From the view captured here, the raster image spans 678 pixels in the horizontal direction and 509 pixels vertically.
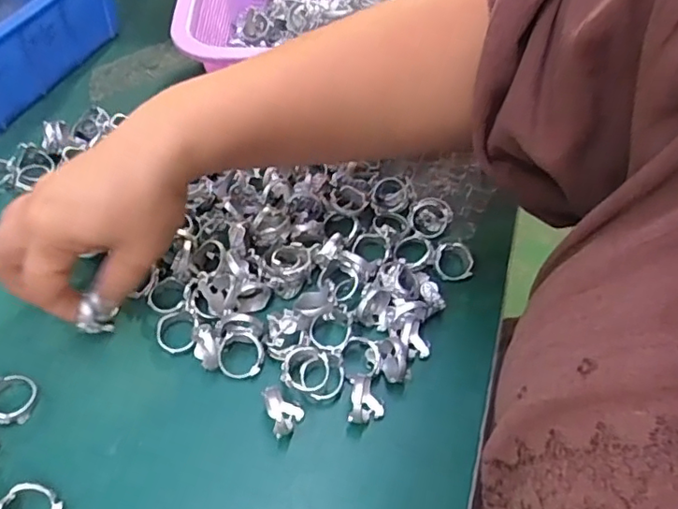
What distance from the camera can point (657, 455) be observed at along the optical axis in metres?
0.18

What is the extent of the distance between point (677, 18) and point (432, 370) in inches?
7.97

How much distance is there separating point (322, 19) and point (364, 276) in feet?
0.67

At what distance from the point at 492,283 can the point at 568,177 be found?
0.11 m

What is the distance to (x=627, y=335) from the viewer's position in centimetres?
19.9

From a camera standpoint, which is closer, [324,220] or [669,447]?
[669,447]

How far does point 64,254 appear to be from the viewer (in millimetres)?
268

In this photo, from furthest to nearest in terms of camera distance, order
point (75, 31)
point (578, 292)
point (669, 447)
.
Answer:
point (75, 31) > point (578, 292) > point (669, 447)

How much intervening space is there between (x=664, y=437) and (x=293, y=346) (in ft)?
0.59

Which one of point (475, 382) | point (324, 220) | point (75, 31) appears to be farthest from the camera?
point (75, 31)

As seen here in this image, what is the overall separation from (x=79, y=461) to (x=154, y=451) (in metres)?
0.04

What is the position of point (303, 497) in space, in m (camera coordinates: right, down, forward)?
(-0.018, 0.120, 0.276)

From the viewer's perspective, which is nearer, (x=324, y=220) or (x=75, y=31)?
(x=324, y=220)

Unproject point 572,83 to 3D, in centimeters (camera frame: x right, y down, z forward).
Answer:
(10.2, -7.5, 25.1)

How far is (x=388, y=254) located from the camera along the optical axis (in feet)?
1.19

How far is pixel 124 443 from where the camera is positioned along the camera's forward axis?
0.936 feet

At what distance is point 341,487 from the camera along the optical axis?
281 mm

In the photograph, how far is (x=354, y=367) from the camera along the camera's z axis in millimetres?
327

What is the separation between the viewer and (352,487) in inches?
11.05

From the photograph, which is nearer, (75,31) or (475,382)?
(475,382)

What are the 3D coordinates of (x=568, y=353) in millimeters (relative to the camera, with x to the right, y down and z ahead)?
(86, 37, 215)

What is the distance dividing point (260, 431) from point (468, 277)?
16.2 cm

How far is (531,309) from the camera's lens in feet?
0.86
